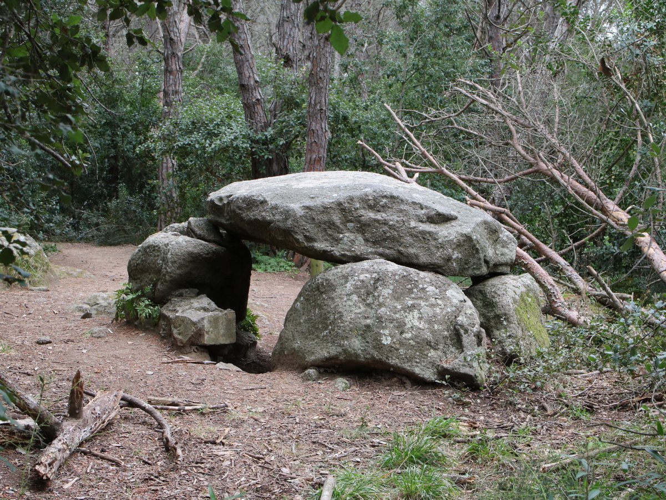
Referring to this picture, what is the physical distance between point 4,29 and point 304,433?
9.42 ft

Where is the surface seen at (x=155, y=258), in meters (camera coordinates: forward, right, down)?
(6.11, -1.81, 0.09)

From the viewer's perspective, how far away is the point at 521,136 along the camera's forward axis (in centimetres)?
943

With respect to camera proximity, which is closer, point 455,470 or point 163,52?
point 455,470

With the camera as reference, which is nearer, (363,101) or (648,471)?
(648,471)

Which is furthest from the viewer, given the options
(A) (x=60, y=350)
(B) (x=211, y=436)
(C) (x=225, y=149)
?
(C) (x=225, y=149)

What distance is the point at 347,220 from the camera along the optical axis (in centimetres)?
525

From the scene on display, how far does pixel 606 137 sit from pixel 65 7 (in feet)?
32.0

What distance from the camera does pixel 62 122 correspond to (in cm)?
187

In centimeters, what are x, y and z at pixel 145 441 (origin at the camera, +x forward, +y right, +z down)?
(367, -115, 118)

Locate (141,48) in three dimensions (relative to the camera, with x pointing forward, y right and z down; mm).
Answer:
(18812, -6046, -6352)

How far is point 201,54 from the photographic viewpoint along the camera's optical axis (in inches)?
887

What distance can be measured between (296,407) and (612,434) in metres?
2.13

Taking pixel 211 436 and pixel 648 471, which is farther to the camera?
pixel 211 436

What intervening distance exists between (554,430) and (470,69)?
11.1m

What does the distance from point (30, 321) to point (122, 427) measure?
10.9ft

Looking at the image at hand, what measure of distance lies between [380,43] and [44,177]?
14262 millimetres

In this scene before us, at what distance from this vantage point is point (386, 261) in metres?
5.14

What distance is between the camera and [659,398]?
4371 mm

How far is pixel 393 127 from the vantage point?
1332cm

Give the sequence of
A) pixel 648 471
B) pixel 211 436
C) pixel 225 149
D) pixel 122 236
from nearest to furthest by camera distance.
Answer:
pixel 648 471, pixel 211 436, pixel 225 149, pixel 122 236

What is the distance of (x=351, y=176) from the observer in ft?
19.6

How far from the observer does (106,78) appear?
15.0 m
